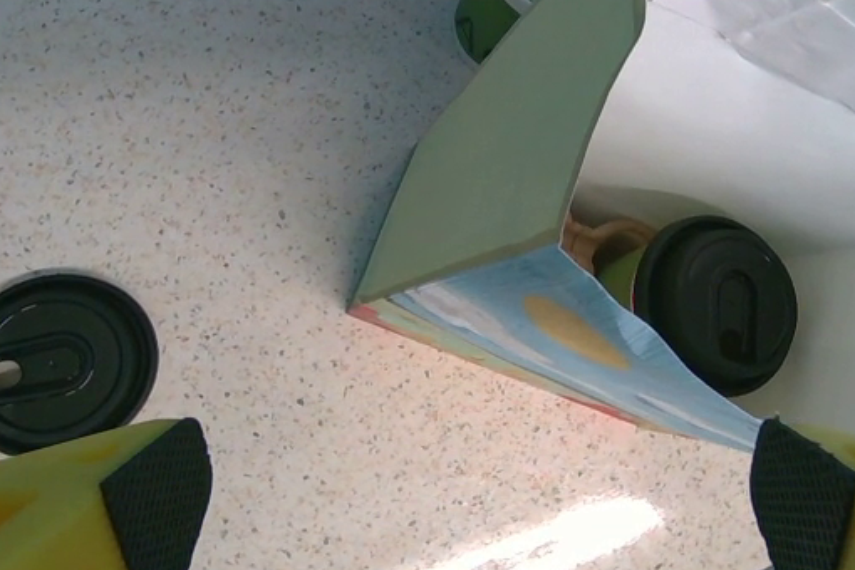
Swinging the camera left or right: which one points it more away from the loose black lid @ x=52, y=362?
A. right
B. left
A. right
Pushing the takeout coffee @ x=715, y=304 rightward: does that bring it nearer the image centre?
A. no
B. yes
A. no
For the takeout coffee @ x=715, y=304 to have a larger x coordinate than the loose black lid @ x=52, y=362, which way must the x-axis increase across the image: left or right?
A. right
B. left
A. right
